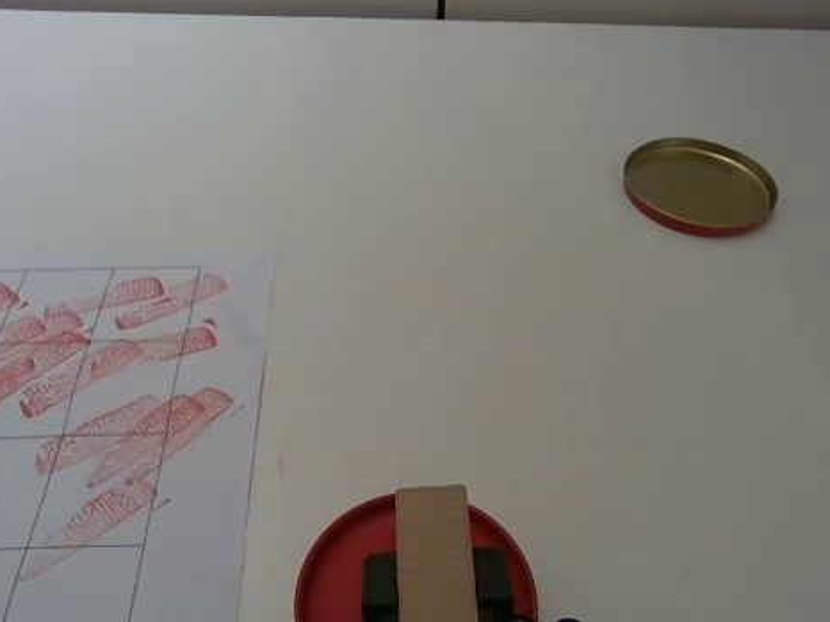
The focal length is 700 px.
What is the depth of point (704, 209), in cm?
29.7
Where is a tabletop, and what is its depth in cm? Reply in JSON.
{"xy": [561, 376], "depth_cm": 24.6}
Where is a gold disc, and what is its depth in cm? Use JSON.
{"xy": [702, 184], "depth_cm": 30.8}
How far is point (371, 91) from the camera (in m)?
0.345
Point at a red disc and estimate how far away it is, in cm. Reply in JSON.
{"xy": [326, 564], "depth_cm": 19.9}
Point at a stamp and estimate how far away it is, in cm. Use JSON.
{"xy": [437, 564], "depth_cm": 16.2}
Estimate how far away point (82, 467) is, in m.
0.218
